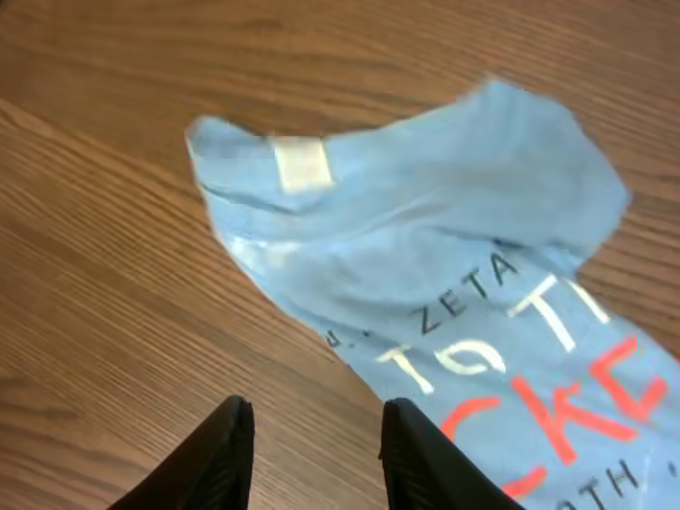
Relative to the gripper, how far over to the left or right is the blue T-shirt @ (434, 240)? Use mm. Best guess: 58 mm right.
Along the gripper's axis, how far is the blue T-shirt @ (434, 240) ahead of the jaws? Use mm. About 139 mm, forward only.
